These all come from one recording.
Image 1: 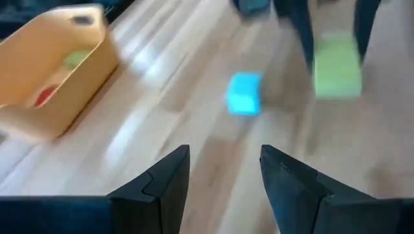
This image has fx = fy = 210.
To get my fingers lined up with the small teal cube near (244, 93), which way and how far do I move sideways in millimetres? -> Right 25mm.
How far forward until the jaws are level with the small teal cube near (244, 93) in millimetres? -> 105mm.
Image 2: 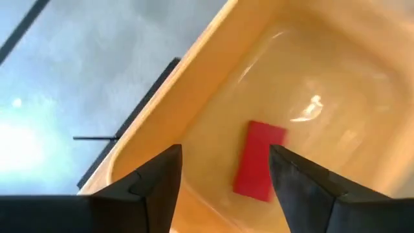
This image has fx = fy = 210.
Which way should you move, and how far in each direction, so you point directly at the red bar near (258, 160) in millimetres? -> Right 30mm; down 33mm.
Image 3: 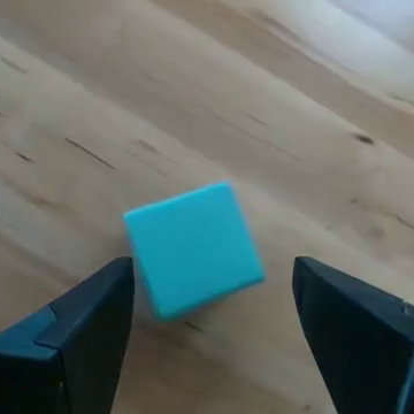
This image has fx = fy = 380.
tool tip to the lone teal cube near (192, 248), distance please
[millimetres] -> 14mm.
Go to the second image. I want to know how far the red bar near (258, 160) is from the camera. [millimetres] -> 168mm.
